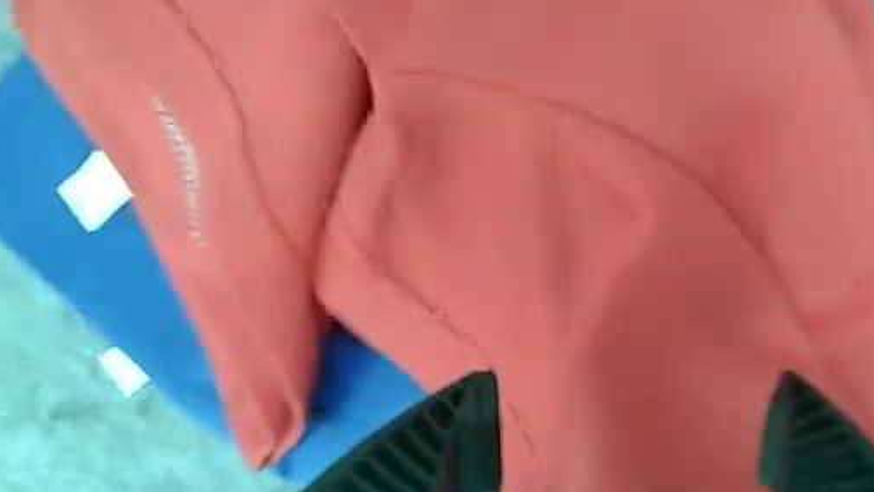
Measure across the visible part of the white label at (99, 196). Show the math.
True span ≈ 1.2 cm
Opposite edges: (76, 171), (113, 211)
Apparent span = √((113 - 76)² + (211 - 171)²) = 54 px
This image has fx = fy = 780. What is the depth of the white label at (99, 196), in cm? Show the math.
Distance = focal length × true span / apparent span = 780 × 1.2 / 54 = 17.3 cm
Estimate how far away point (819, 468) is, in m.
0.101
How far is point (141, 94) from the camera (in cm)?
15.5
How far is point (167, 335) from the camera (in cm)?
19.2
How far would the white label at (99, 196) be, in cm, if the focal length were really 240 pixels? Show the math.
Distance = focal length × true span / apparent span = 240 × 1.2 / 54 = 5.3 cm
